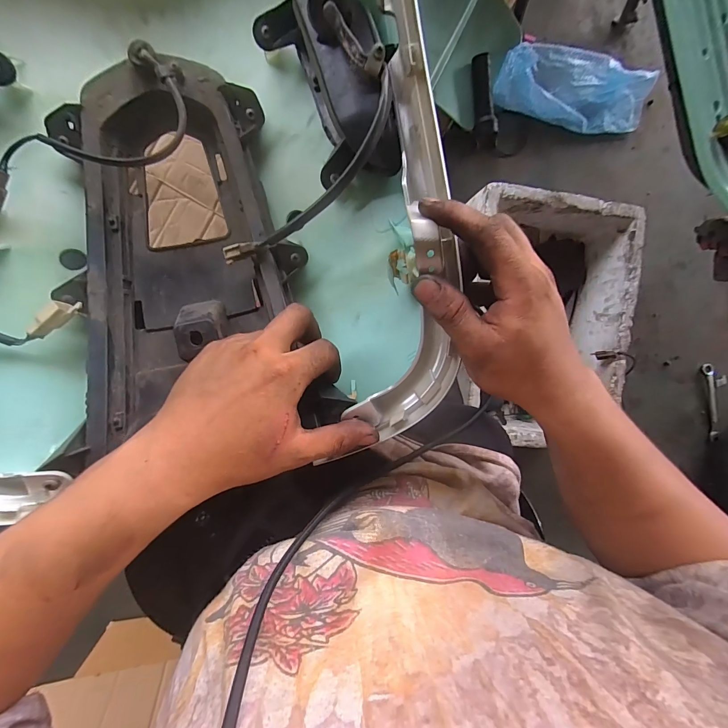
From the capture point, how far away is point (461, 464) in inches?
13.46

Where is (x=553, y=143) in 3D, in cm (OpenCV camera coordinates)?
(40.4, -46.9, 76.6)

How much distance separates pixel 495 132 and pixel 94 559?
2.813 feet

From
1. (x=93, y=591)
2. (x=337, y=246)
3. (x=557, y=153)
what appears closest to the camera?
(x=93, y=591)

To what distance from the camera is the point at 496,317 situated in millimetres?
225

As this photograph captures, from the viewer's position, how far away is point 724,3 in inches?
16.64

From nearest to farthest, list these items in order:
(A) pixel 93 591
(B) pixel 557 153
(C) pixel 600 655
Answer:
(C) pixel 600 655 < (A) pixel 93 591 < (B) pixel 557 153

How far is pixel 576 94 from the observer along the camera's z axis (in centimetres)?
73.9

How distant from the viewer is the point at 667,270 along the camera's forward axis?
0.81 meters

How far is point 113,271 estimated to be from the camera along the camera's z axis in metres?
0.29

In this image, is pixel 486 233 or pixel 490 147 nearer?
pixel 486 233

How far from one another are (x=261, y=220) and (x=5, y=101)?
0.785ft

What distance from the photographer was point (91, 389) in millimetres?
263

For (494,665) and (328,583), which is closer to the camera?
(494,665)

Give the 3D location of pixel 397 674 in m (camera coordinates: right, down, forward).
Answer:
(0.017, 0.153, 0.177)

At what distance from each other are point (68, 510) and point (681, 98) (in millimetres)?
724

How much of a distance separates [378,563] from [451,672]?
6.5cm

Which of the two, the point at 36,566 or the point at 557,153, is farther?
the point at 557,153

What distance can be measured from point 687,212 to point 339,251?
875 mm

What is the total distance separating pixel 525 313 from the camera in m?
0.21

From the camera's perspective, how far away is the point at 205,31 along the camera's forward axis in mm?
326

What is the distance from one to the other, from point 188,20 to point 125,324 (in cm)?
28.3

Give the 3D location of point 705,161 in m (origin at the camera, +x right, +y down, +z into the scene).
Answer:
(0.416, -0.247, 0.437)
